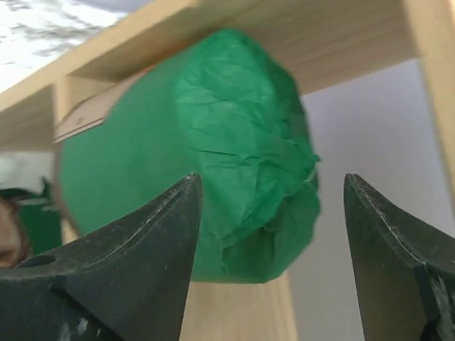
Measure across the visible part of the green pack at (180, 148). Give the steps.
Real span ≈ 11.2 cm
Opposite edges: (141, 74), (250, 281)
Span in the image = √((250 - 141)² + (281 - 74)²) = 234 px
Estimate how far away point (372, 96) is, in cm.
46.4
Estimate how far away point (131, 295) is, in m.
0.082
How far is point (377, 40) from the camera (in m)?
0.275
